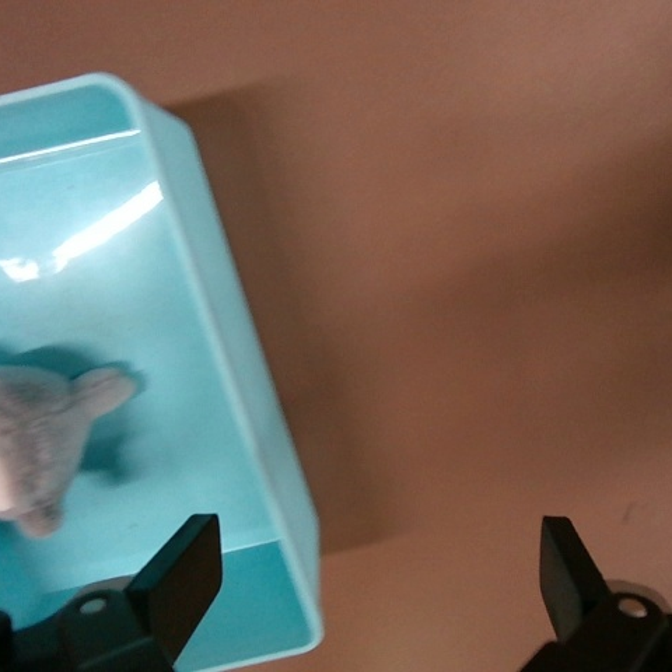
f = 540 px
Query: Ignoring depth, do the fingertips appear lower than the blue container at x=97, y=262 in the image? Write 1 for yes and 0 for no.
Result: 1.
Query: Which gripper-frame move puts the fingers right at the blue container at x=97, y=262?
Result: The blue container is 18.8 cm left, 9.6 cm up and 18.1 cm forward.
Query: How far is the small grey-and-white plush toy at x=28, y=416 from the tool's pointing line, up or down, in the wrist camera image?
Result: Shift 0.7 cm up to line up.
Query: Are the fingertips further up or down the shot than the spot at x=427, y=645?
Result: The fingertips are further up in the shot.
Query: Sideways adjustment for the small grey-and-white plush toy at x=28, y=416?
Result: Best guess: 21.0 cm left.
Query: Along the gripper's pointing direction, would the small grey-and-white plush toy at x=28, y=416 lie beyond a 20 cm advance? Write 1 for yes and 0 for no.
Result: 0
